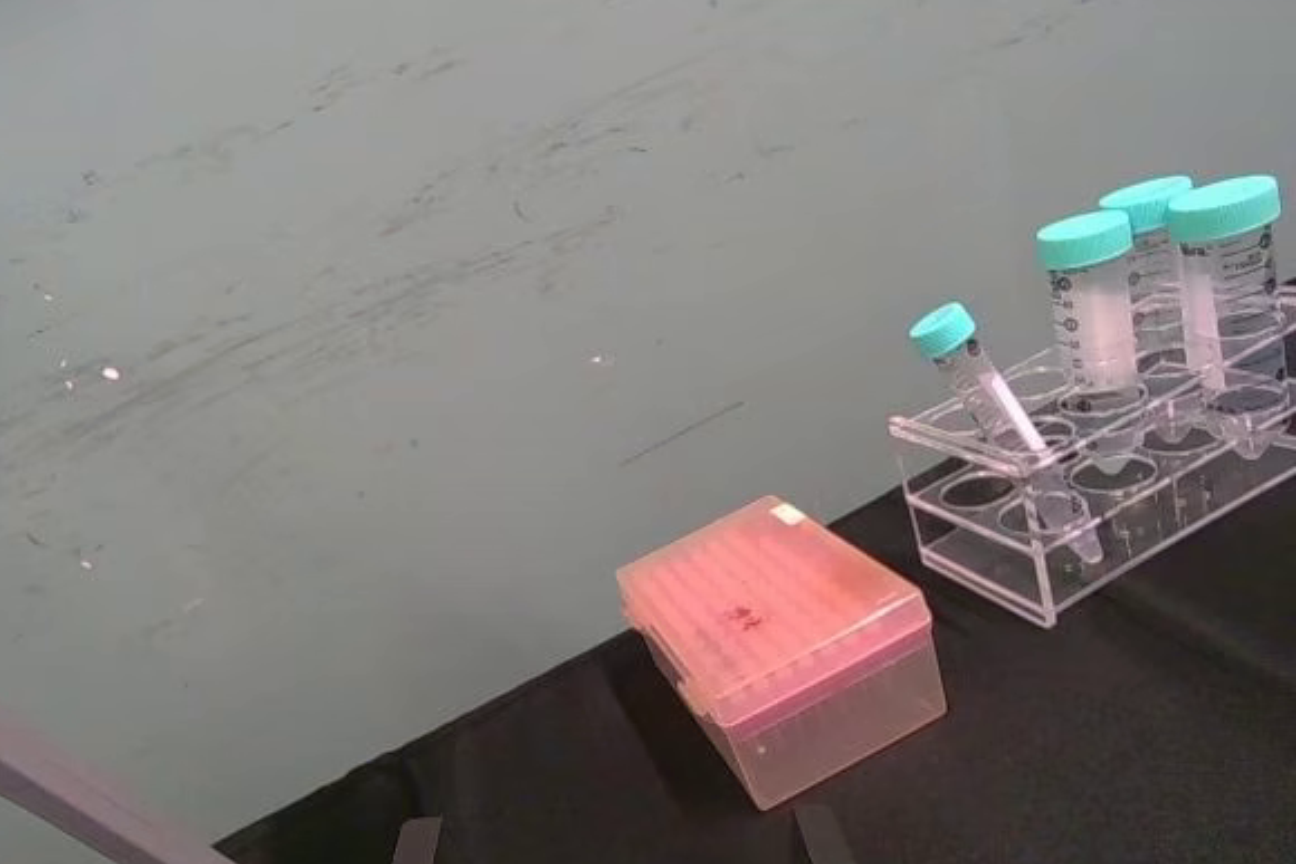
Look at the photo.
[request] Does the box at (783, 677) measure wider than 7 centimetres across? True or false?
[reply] true
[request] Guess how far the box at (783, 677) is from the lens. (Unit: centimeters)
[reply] 30 centimetres
